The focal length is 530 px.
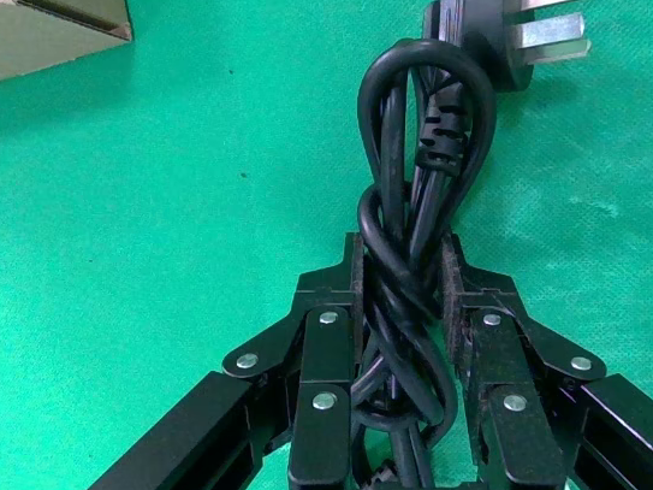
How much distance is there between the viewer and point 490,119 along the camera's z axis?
0.457 feet

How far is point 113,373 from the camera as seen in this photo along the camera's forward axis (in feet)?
0.809

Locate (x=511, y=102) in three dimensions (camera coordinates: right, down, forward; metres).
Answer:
(0.059, -0.045, 0.162)

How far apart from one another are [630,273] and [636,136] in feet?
0.138

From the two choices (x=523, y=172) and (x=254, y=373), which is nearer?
(x=254, y=373)

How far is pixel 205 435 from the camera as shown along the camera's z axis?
92 mm

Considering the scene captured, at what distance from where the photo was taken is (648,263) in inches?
6.02

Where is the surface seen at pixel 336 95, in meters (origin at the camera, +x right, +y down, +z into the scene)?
(0.004, -0.053, 0.186)

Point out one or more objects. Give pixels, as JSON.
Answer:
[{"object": "thick black twisted data cable", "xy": [419, 183]}]

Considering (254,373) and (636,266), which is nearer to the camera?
(254,373)

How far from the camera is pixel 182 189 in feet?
0.712

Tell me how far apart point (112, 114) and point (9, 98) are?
5.7 cm

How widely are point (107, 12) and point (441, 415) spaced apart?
7.47 inches

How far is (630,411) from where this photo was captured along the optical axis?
9.3 centimetres

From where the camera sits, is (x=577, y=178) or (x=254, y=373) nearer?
(x=254, y=373)

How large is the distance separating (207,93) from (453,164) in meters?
0.108

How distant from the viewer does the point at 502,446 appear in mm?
83

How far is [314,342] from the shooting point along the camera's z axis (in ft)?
0.370
